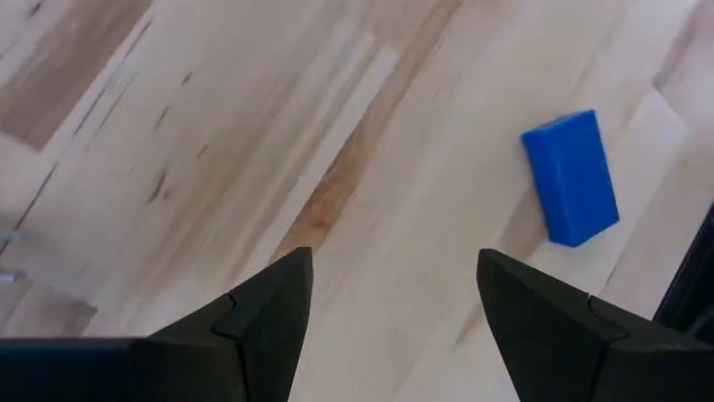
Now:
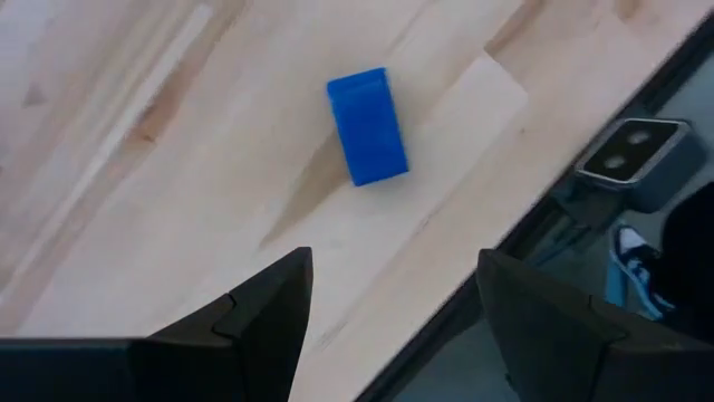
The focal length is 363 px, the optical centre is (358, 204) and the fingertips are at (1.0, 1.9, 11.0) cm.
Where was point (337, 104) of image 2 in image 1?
[541, 154]
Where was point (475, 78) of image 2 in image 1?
[646, 114]
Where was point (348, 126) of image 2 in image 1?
[557, 176]
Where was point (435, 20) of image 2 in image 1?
[612, 57]
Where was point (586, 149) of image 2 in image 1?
out of view
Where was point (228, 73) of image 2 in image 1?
[416, 132]
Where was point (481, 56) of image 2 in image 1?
[649, 91]
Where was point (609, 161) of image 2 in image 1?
out of view
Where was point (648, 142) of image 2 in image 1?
out of view
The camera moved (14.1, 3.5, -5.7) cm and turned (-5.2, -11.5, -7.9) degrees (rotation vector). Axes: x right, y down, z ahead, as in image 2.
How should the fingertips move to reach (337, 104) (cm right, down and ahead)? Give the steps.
Same point in image 1: (541, 154)
Lens distortion: small
Corrected for the turn = (541, 154) rotated by (5.2, 11.5, 7.9) degrees = (657, 146)
Disparity in x = 657 - 337 = 320 px
Pixels from centre = 657 - 358 = 299 px
Depth = (focal length × move right - pixels from centre × move ahead) / disparity = (363 × 14.1 - 299 × (-5.7)) / 320 = (5118.3 - (-1704.3)) / 320 = 6822.6 / 320 = 21.3 cm
Right of the camera = (x - centre x) × depth / focal length = (337 - 358) × 21.3 / 363 = -1.2 cm
Down from the camera = (y - centre y) × depth / focal length = (104 - 204) × 21.3 / 363 = -5.9 cm
From the fingertips = (right, down, depth) - fingertips = (-1.2, -5.9, 21.3) - (1.0, 1.9, 11.0) = (-2.2, -7.8, 10.3) cm
Between the fingers? no
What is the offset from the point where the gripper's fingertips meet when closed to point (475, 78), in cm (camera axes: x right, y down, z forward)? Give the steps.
Same point in image 1: (646, 114)
Lens distortion: small
Corrected for the turn = (646, 114) rotated by (5.2, 11.5, 7.9) degrees = (816, 111)
Disparity in x = 816 - 475 = 341 px
Pixels from centre = 816 - 358 = 458 px
Depth = (focal length × move right - pixels from centre × move ahead) / disparity = (363 × 14.1 - 458 × (-5.7)) / 341 = (5118.3 - (-2610.6)) / 341 = 7728.9 / 341 = 22.7 cm
Right of the camera = (x - centre x) × depth / focal length = (475 - 358) × 22.7 / 363 = 7.3 cm
Down from the camera = (y - centre y) × depth / focal length = (78 - 204) × 22.7 / 363 = -7.9 cm
From the fingertips = (right, down, depth) - fingertips = (7.3, -7.9, 22.7) - (1.0, 1.9, 11.0) = (6.3, -9.8, 11.7) cm
Between the fingers? no
